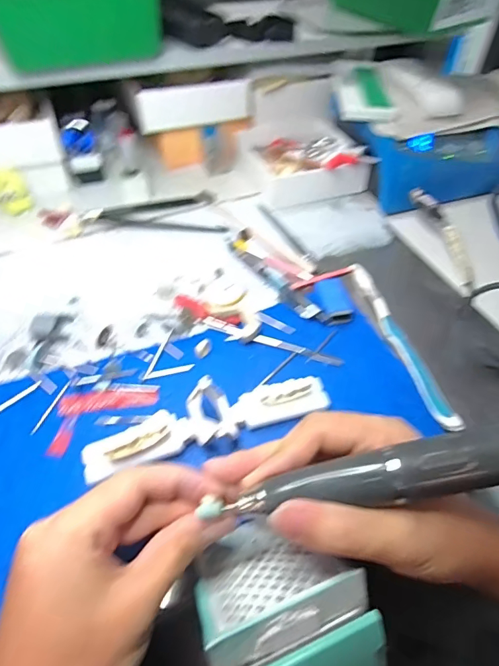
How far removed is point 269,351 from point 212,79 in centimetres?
36.6

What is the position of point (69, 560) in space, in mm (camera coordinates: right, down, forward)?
(-76, 97, 190)

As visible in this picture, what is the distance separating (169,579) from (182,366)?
17.3cm

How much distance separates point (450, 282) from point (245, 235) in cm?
21.4

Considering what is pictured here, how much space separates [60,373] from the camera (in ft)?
1.14

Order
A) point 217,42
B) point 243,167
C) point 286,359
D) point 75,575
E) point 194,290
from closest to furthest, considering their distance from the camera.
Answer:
point 75,575 < point 286,359 < point 194,290 < point 217,42 < point 243,167

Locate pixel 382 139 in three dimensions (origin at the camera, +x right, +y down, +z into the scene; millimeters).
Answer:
(145, -211, 465)

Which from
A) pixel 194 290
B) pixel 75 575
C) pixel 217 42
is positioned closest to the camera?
pixel 75 575

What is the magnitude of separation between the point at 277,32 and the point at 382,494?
0.49 m

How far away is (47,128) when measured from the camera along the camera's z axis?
47.6 centimetres

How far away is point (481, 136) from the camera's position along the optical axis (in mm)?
494

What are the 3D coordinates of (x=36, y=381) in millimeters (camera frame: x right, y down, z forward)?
(-162, 37, 344)

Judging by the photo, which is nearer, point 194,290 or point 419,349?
point 419,349

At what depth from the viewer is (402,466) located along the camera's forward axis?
0.19m

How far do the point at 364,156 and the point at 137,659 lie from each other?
0.48m

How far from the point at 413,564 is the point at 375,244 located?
34.2 cm

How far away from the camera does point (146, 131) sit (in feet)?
1.67

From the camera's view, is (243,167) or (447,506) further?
(243,167)

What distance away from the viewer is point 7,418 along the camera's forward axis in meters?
0.32

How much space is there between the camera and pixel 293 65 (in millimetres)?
526

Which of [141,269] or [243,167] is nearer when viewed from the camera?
[141,269]

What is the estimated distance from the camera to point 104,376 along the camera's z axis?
1.130 ft

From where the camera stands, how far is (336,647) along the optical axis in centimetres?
18.8
